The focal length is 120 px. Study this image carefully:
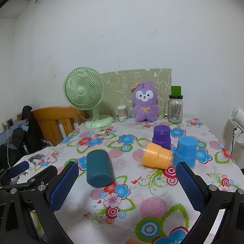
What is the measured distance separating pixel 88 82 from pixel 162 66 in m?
0.419

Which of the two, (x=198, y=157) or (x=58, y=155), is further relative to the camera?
(x=58, y=155)

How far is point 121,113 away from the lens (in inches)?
27.74

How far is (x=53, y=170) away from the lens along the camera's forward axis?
133 millimetres

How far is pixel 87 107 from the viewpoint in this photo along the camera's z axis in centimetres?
57.6

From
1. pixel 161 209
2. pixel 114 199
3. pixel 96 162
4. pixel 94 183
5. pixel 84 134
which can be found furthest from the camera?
pixel 84 134

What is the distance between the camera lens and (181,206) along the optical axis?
171 mm

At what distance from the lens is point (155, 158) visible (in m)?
0.273

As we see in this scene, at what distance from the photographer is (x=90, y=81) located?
51.1 centimetres

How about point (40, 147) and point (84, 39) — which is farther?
point (40, 147)

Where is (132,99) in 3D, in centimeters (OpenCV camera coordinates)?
(5.8, -12.6, 64.9)

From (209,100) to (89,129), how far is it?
0.754m

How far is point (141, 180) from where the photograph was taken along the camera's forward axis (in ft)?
0.869

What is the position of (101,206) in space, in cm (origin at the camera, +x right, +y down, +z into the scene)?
(-4.6, 18.3, 20.5)

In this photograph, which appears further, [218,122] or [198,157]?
[218,122]

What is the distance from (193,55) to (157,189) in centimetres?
71.6

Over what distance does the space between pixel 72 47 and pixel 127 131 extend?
68.1cm

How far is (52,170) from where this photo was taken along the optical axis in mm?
132

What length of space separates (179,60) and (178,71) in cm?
7.4

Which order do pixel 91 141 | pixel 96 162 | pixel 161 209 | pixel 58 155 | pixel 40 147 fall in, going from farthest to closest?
pixel 40 147 > pixel 91 141 > pixel 58 155 > pixel 96 162 > pixel 161 209

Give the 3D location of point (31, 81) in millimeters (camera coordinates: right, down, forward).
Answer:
(-830, -380, 788)

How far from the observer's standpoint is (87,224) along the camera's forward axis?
0.160 metres

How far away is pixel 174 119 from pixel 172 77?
260mm
